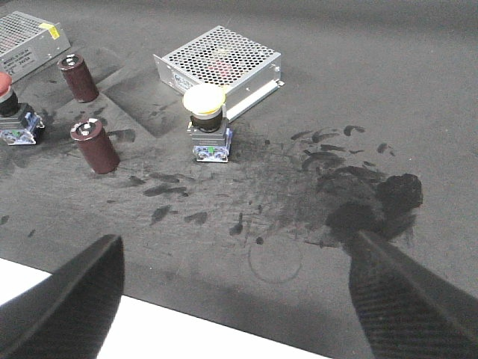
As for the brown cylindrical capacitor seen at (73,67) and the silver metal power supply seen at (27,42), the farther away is the silver metal power supply.
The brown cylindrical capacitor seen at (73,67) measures three centimetres across.
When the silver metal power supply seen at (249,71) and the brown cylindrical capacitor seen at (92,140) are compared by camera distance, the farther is the silver metal power supply.
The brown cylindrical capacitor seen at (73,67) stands five centimetres high.
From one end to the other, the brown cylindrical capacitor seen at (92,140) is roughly six centimetres.
